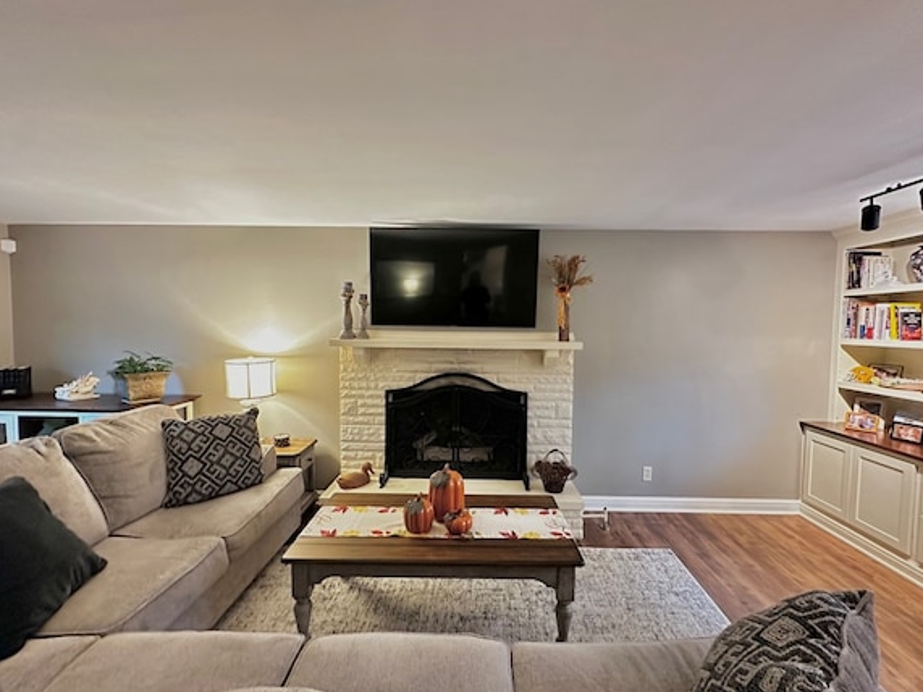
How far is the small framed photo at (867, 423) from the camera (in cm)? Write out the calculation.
Opposite edges: (845, 418), (884, 425)
True span ~ 28.4 cm
Apparent span = sqrt((884 - 845)**2 + (425 - 418)**2) = 40 px
Focal length ~ 470 px
Depth = focal length * true span / apparent span = 470 * 28.4 / 40 = 333.7 cm
